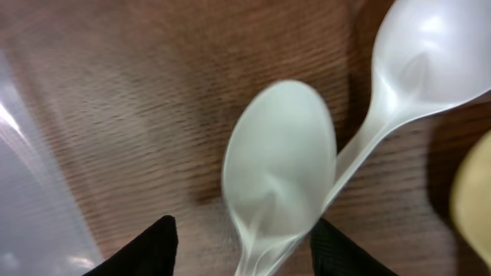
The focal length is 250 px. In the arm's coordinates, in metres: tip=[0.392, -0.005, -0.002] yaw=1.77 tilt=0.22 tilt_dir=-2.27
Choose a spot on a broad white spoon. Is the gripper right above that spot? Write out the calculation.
Broad white spoon: at (280, 156)
Where the gripper would land: (243, 223)
Gap right in the picture: about 0.013 m
Gap up in the picture: about 0.028 m
Picture right, in the arm's axes = (cos(yaw), sin(yaw)) = (cos(1.77), sin(1.77)) = (-0.198, 0.980)
Picture up, in the arm's axes = (-sin(yaw), cos(yaw)) = (-0.980, -0.198)
Move = gap right * picture right + gap up * picture up = 0.013 * (-0.198, 0.980) + 0.028 * (-0.980, -0.198) = (-0.030, 0.007) m
Target = tip + move = (0.392, -0.005) + (-0.030, 0.007) = (0.362, 0.002) m
Length of the move = sqrt((-0.030)^2 + 0.007^2) = 0.031 m
Lined up (within 0.02 m)? 0.031 >= 0.02, so no
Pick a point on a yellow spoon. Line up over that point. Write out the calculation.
Yellow spoon: at (471, 190)
Where the gripper would land: (243, 223)
Gap right in the picture: about 0.070 m
Gap up in the picture: about 0.025 m
Picture right, in the arm's axes = (cos(yaw), sin(yaw)) = (cos(1.77), sin(1.77)) = (-0.198, 0.980)
Picture up, in the arm's axes = (-sin(yaw), cos(yaw)) = (-0.980, -0.198)
Move = gap right * picture right + gap up * picture up = 0.070 * (-0.198, 0.980) + 0.025 * (-0.980, -0.198) = (-0.038, 0.064) m
Target = tip + move = (0.392, -0.005) + (-0.038, 0.064) = (0.354, 0.059) m
Length of the move = sqrt((-0.038)^2 + 0.064^2) = 0.074 m
Lined up before moving (within 0.02 m)? 0.074 >= 0.02, so no
